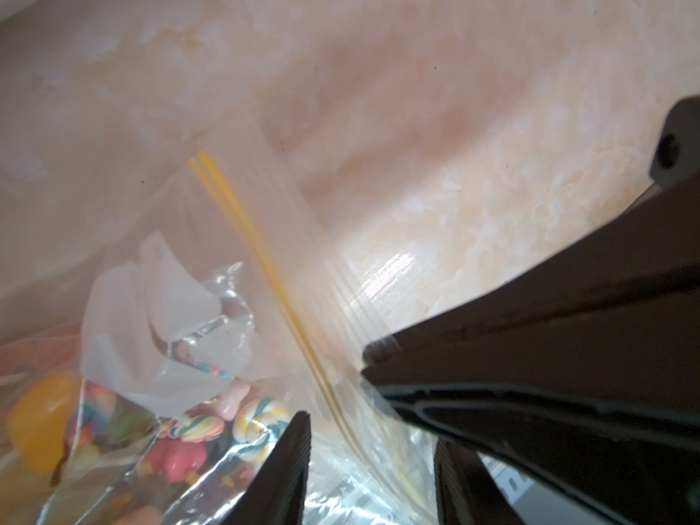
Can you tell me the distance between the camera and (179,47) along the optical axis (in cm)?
13.8

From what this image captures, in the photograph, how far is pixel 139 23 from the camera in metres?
0.133

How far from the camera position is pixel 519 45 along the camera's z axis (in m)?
0.178

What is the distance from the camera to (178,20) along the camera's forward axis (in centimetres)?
13.6

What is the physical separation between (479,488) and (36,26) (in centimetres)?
21.6

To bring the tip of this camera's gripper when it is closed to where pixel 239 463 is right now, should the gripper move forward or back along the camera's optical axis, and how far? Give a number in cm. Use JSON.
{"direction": "forward", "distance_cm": 4.6}

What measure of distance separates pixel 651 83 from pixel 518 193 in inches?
5.56

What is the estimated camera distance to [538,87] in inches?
7.34

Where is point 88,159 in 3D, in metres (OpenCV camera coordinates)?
(-0.117, -0.044, 0.138)

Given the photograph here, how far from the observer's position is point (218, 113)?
14.6 cm

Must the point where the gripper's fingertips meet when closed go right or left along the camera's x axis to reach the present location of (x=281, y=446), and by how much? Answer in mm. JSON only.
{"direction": "left", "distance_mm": 23}

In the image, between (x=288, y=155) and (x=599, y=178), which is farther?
(x=599, y=178)

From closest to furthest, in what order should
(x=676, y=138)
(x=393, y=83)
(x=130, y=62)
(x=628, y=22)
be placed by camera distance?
(x=676, y=138), (x=130, y=62), (x=393, y=83), (x=628, y=22)

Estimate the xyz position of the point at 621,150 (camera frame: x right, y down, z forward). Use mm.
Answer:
(210, -81, 214)

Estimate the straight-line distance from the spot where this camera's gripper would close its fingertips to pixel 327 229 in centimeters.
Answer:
10.1

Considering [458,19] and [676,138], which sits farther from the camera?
[458,19]

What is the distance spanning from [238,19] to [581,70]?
22.0 cm

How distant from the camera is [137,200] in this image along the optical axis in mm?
145

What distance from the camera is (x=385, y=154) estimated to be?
0.557ft

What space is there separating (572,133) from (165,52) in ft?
0.825

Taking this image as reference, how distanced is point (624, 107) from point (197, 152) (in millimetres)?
292

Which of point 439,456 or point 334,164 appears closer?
point 439,456

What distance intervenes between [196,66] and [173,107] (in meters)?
0.021

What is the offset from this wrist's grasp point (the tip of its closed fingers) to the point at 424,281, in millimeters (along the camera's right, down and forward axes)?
(44, -38, 96)

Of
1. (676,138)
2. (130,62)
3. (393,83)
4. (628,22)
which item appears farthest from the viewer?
(628,22)

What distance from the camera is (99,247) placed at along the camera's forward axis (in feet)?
0.476

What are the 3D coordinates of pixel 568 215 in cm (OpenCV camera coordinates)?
(16.5, -3.3, 21.2)
